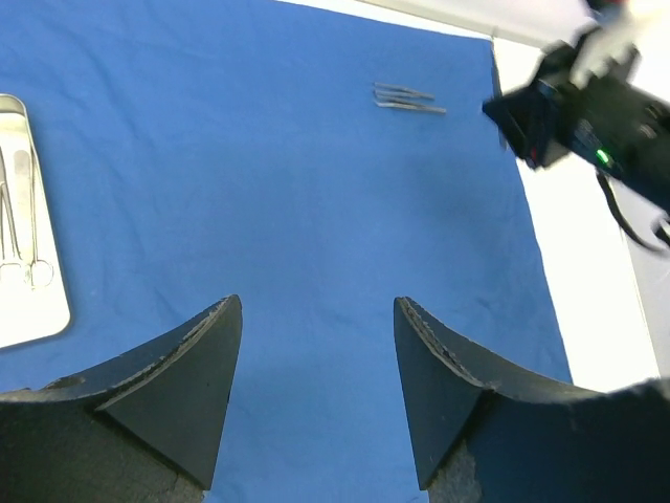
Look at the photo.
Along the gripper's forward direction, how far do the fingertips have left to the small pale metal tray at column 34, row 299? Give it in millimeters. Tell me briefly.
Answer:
The small pale metal tray: 96 millimeters.
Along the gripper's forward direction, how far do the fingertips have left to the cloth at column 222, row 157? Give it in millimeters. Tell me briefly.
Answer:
The cloth: 264 millimeters.
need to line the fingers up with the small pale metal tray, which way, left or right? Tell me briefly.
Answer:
Easy: left.
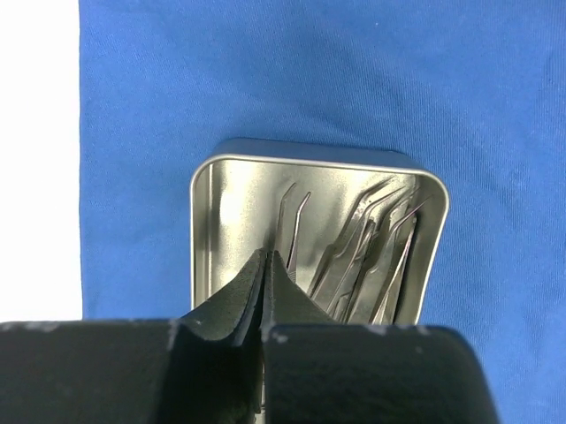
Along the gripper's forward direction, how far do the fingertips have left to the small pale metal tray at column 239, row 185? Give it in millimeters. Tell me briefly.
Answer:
The small pale metal tray: 17 millimeters.
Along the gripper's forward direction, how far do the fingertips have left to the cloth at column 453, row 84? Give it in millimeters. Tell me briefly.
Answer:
The cloth: 39 millimeters.
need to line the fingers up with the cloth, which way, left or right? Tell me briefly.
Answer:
Easy: right.
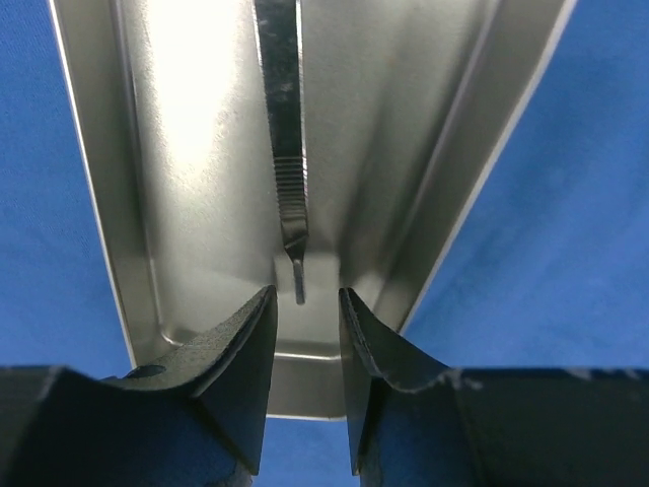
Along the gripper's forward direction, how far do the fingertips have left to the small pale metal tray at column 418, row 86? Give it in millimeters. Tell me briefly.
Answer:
The small pale metal tray: 18 millimeters.
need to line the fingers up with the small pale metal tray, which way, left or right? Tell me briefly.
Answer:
Easy: right.
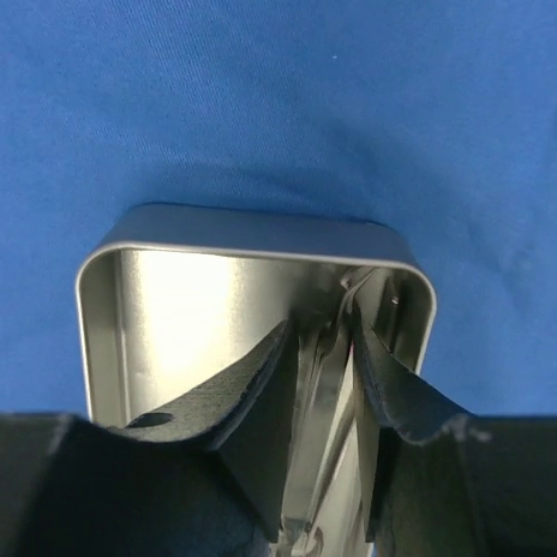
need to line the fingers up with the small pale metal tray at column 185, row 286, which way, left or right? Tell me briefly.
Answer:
Easy: left.
